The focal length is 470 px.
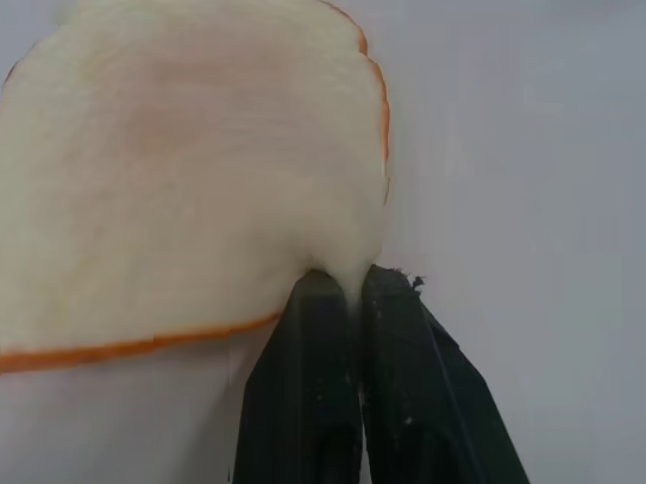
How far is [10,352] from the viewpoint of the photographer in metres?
0.08

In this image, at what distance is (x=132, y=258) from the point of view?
93 mm

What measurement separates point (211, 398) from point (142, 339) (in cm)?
1.7

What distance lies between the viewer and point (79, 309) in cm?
8.7

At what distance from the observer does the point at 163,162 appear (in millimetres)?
106

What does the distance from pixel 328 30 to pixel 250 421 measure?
11.4 centimetres

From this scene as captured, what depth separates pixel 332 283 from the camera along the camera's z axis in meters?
0.08

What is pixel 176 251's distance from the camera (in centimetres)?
9.4

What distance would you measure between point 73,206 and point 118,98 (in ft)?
0.11

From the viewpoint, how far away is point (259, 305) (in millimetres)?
89

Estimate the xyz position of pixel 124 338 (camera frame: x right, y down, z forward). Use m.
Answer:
(-0.037, 0.018, 0.086)

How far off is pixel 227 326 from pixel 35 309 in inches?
1.44

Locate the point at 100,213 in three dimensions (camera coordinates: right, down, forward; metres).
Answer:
(-0.047, -0.006, 0.098)

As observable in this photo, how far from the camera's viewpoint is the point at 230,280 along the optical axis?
0.09m

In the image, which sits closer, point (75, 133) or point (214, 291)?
point (214, 291)

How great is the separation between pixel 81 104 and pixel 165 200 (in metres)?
0.04

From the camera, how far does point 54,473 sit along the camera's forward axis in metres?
0.09

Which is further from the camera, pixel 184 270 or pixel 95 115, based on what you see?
pixel 95 115

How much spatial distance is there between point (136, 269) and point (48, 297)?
17 mm

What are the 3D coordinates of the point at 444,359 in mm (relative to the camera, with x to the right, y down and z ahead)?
(18, 17, 70)

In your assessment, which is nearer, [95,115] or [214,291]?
[214,291]
